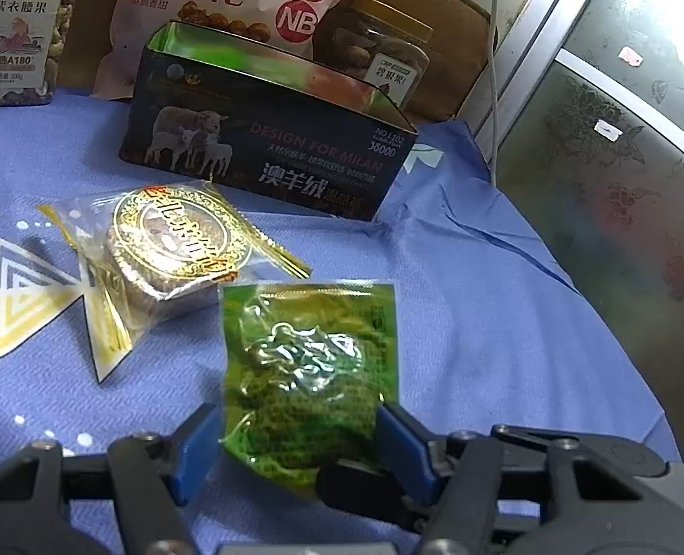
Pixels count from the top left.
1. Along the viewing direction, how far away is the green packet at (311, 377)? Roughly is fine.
161 millimeters
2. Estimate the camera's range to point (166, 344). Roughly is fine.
193 millimeters
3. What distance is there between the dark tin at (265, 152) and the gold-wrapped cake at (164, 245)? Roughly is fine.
139 millimeters
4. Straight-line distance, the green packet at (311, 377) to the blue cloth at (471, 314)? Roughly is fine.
201 millimeters
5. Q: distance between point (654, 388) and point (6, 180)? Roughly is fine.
707 millimeters
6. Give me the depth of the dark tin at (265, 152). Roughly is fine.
317 millimeters
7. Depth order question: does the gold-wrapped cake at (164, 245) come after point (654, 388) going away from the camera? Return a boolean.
false
